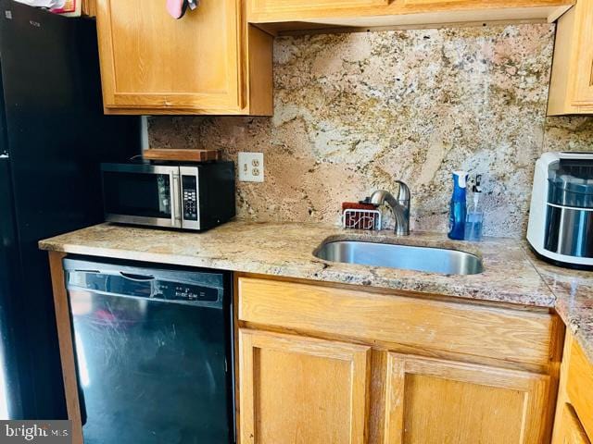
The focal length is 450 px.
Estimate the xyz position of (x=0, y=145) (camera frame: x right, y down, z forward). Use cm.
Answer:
(-94, -24, 144)

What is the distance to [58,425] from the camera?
1661 millimetres

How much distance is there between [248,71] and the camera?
1.60 metres

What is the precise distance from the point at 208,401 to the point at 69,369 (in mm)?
578

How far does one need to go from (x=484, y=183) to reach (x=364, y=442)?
990 millimetres

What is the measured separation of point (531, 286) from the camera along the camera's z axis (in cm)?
116

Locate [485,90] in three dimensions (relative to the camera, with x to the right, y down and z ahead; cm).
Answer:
(67, -47, 162)

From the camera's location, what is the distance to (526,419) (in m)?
1.17

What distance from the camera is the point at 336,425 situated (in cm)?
136

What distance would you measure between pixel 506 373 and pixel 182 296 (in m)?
0.94

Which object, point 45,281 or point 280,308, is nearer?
point 280,308

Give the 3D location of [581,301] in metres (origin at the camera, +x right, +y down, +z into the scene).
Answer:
(0.67, 0.19, 1.06)

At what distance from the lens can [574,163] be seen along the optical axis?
1.32m

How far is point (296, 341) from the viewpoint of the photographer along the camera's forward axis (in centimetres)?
134

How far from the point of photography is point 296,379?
4.50ft

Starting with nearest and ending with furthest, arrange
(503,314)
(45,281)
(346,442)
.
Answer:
(503,314) < (346,442) < (45,281)

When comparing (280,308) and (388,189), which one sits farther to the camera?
(388,189)

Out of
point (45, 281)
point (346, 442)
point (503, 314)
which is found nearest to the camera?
point (503, 314)

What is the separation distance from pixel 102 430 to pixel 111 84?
129 cm

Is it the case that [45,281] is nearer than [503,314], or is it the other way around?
[503,314]

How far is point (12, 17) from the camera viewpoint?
56.2 inches

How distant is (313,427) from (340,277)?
1.62 ft

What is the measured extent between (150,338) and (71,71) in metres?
1.01
